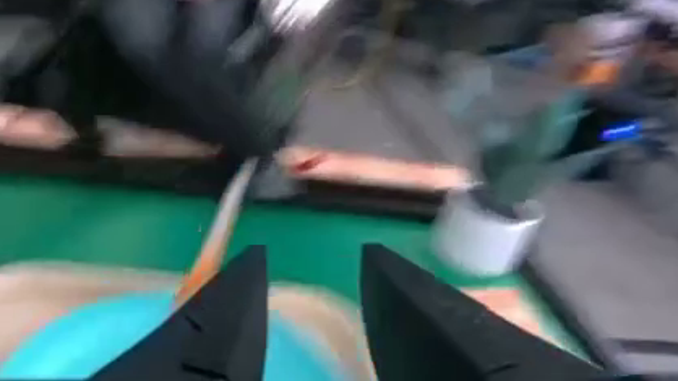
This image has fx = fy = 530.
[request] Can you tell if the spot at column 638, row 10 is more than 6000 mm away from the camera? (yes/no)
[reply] no
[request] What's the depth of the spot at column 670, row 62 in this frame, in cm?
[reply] 322.5 cm
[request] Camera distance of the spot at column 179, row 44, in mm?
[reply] 156 mm
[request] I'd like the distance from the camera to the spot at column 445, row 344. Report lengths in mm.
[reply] 70 mm
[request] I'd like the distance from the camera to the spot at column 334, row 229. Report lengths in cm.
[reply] 64.1 cm
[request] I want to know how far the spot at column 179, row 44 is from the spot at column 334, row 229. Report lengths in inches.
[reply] 19.5 in
